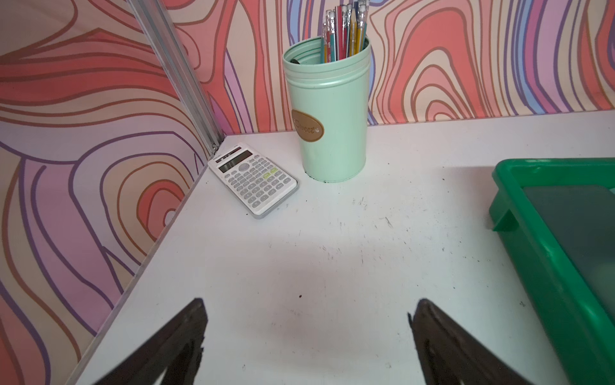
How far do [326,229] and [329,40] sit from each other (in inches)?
8.45

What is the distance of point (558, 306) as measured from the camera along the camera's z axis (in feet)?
0.539

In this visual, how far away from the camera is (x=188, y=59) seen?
41.4 centimetres

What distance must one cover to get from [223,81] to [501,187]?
46.9 cm

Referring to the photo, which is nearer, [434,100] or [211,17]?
[211,17]

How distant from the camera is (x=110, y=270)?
297mm

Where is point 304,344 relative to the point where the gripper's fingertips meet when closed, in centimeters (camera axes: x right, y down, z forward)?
(-0.4, 8.3, 10.2)

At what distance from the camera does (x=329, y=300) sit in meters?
0.219

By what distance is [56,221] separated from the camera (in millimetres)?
242

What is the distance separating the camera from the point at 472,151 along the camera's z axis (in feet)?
1.077

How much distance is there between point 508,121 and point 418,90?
15.4cm

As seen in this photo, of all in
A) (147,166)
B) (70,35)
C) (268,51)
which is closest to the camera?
(70,35)

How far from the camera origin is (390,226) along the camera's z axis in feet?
0.870

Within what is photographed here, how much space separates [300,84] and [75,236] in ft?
1.041

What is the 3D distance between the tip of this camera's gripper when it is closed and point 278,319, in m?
0.142

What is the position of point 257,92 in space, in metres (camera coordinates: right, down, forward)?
(-0.104, -0.184, 0.438)

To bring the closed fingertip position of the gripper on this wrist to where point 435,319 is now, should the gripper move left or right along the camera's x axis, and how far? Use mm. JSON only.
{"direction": "right", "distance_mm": 46}

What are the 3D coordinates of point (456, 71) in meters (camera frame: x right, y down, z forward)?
(0.253, -0.189, 0.368)

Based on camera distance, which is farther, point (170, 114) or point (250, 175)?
point (170, 114)

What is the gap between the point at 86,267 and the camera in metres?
0.269

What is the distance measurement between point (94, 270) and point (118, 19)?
13.16 inches

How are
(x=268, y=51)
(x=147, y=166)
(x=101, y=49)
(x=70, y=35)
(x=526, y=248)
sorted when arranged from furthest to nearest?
1. (x=268, y=51)
2. (x=147, y=166)
3. (x=101, y=49)
4. (x=70, y=35)
5. (x=526, y=248)

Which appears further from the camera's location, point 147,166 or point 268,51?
point 268,51

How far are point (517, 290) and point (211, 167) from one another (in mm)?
423

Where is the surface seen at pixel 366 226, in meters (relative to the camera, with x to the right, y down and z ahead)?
(0.073, 0.043, 0.270)

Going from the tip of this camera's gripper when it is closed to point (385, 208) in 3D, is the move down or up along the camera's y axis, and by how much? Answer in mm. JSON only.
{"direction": "up", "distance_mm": 26}

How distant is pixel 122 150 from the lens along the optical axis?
314mm
